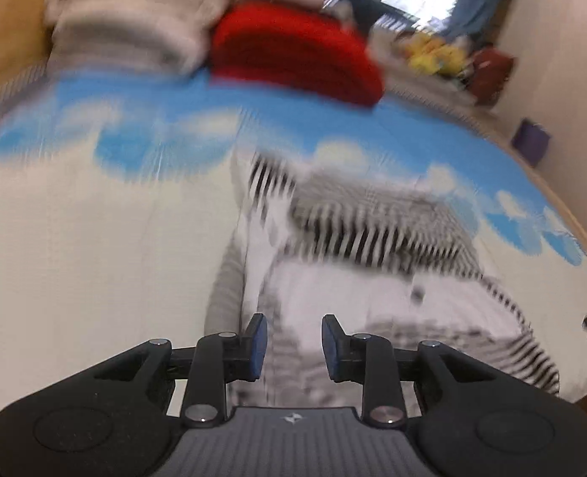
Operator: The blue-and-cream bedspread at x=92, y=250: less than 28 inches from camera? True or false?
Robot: True.
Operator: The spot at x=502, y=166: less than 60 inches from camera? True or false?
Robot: True.
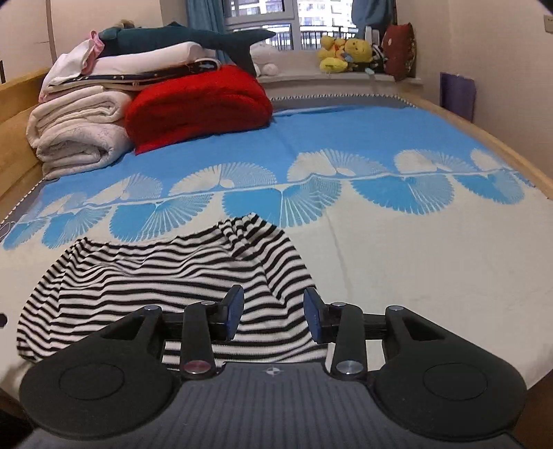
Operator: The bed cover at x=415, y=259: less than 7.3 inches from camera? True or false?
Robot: False.
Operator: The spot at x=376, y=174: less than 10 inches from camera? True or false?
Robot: False.
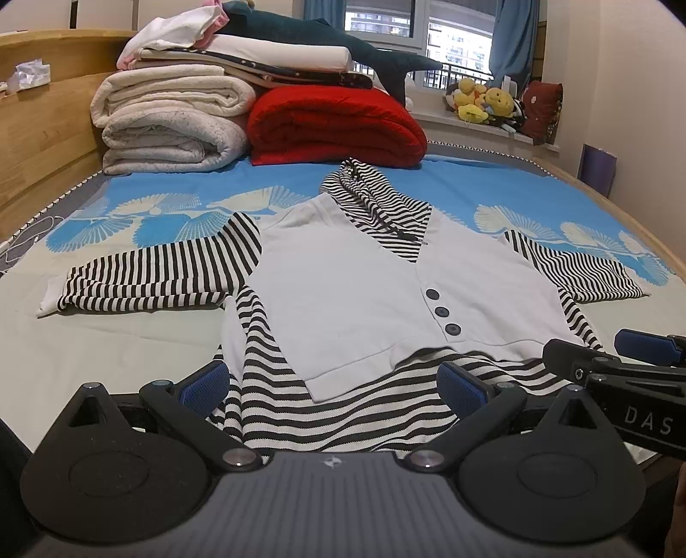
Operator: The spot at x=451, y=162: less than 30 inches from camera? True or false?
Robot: False.
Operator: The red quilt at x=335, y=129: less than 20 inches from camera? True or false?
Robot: False.
